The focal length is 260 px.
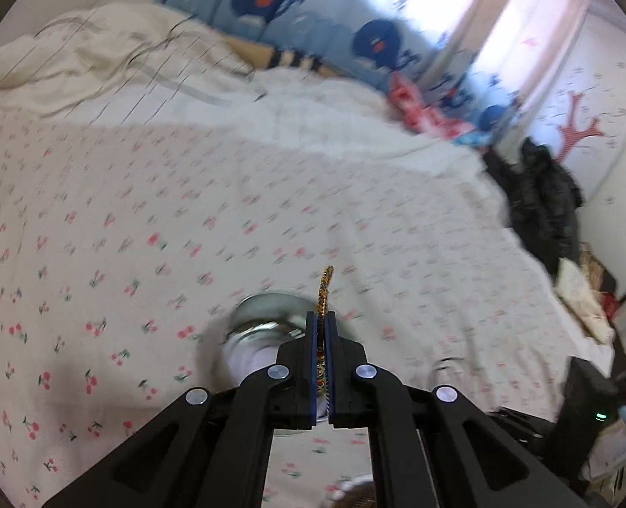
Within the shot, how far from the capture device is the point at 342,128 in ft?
1.788

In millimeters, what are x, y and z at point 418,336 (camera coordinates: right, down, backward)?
(114, 89, -258)

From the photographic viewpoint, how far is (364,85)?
832mm

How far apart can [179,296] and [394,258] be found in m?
0.268

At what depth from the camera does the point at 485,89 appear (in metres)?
0.857

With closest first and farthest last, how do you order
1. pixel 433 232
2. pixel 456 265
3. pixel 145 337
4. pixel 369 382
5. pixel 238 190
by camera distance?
pixel 369 382 → pixel 145 337 → pixel 238 190 → pixel 456 265 → pixel 433 232

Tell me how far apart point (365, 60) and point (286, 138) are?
0.660 metres

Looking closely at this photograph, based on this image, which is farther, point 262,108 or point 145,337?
point 262,108

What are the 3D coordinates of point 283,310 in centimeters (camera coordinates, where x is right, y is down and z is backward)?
(-2.1, 4.0, -18.3)

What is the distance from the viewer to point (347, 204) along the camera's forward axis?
375 mm

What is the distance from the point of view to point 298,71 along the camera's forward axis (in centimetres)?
70.5

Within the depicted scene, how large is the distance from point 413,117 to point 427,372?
82.6cm

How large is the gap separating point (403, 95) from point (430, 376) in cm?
94.7

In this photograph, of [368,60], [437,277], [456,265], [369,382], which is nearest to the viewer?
[369,382]

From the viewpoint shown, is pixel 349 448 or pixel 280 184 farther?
pixel 280 184

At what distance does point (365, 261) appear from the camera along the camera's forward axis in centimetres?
31.3

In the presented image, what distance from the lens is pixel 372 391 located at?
0.228ft

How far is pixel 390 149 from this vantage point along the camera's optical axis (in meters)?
0.603

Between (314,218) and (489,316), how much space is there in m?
0.310

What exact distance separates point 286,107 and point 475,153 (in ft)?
2.738

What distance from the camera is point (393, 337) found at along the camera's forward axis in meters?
0.249

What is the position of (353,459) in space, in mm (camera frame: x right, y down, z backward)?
(31, 159, -154)
